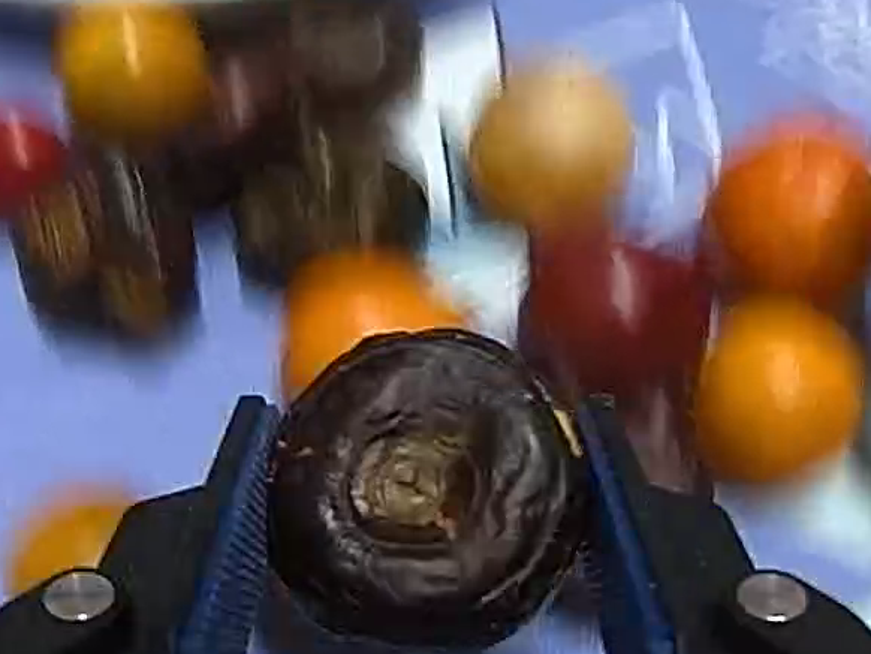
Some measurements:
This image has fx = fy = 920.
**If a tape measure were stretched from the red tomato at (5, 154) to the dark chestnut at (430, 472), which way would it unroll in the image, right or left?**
Right.

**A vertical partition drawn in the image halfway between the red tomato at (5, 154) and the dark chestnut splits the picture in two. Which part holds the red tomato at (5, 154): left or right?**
Left.

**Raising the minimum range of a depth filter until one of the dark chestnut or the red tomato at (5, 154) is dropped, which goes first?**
The dark chestnut.

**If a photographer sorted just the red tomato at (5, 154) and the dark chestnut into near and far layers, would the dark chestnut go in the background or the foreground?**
The foreground.

